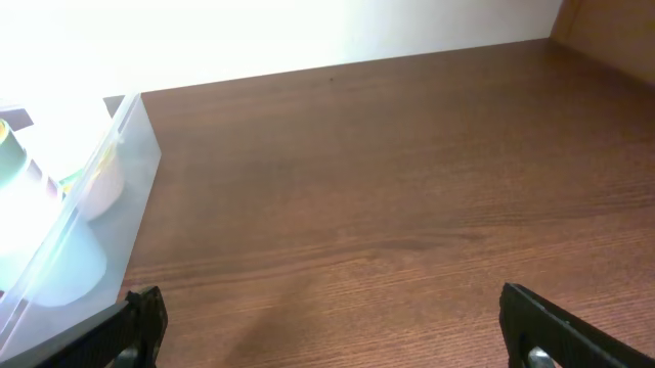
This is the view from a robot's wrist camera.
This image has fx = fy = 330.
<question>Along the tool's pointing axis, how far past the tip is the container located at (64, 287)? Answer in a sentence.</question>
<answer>The axial distance from the jaws to the container located at (64, 287) is 9.0 cm.</answer>
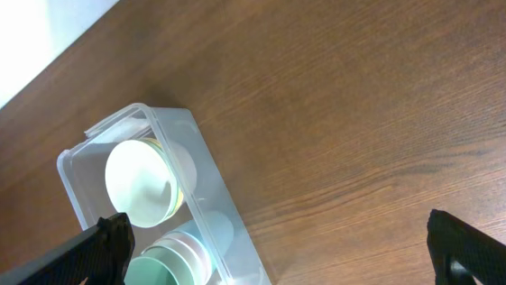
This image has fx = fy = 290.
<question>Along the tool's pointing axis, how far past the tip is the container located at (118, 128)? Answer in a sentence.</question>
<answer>The axial distance from the jaws to the container located at (118, 128) is 28.1 cm.</answer>
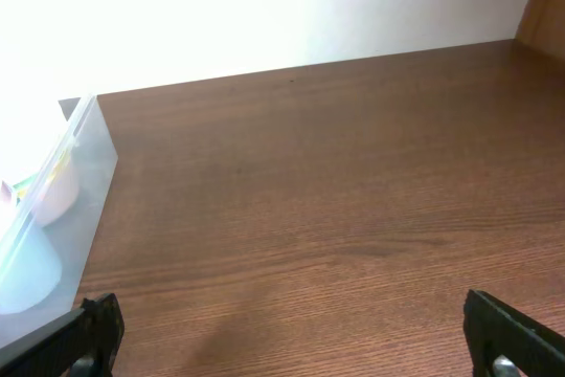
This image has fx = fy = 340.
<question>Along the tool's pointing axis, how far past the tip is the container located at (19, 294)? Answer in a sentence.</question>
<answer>The axial distance from the jaws to the container located at (19, 294) is 9.1 cm.</answer>
